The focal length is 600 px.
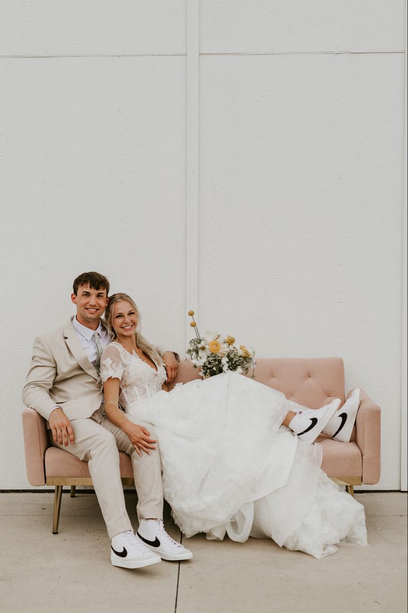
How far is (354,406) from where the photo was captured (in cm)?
341

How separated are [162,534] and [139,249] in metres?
1.87

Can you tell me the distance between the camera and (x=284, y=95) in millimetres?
3984

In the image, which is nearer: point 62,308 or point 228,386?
point 228,386

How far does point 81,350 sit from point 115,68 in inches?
75.8

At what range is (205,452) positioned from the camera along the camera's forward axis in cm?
301

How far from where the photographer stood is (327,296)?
13.2 feet

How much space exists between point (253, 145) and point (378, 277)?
1.21 meters

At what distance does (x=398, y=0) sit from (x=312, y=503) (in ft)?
10.6

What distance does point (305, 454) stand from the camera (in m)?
3.07

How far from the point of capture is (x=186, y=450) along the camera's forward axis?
3061 millimetres

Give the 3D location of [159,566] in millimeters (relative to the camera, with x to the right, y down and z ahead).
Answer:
(-205, 1207, 2799)

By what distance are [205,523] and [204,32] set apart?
10.00 feet

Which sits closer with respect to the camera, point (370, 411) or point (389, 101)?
point (370, 411)

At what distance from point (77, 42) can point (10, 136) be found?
77cm

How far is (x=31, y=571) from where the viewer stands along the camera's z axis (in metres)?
2.78

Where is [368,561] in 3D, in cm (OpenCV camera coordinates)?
(77, 119, 281)

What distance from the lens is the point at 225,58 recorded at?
3.98 meters

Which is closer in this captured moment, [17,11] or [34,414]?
[34,414]

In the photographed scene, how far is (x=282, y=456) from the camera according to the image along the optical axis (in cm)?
302

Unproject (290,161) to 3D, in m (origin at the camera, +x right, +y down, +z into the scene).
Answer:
(0.57, -0.96, 4.00)
